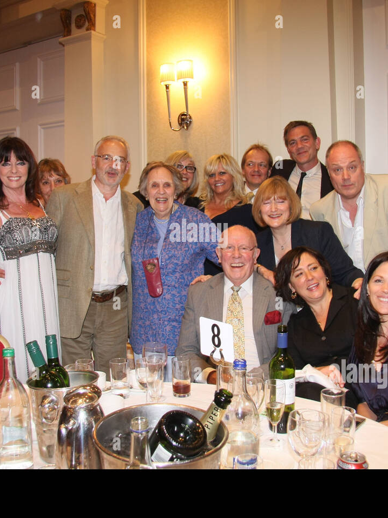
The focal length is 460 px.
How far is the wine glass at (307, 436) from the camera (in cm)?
122.9
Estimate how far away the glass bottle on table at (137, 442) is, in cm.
109.3
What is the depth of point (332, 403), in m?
1.403
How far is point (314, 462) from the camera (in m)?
1.219
